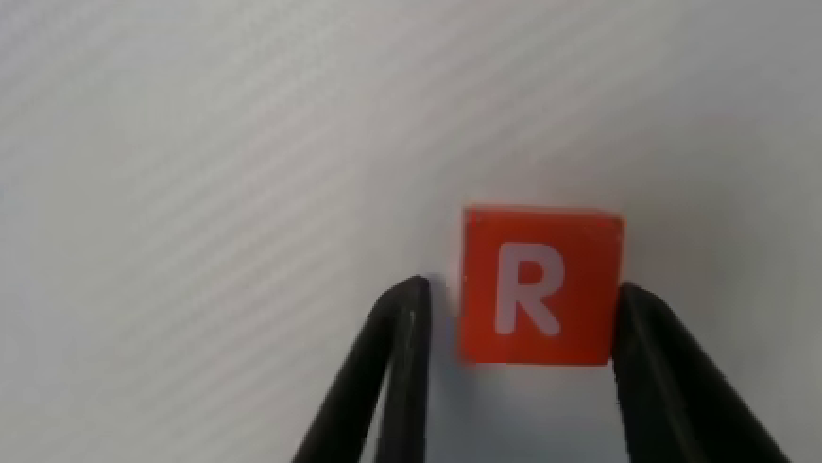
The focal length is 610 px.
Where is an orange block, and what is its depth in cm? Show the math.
Pixel: (541, 250)
Edges: (536, 363), (544, 208)
Apparent size = √((544 − 536)² + (363 − 208)²) = 155 px
True size ≈ 2.9 cm
Depth = focal length × true size / apparent size = 610 × 2.9 / 155 = 11.4 cm
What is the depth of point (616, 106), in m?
0.121
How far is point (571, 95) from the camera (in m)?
0.120
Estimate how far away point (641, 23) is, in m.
0.117
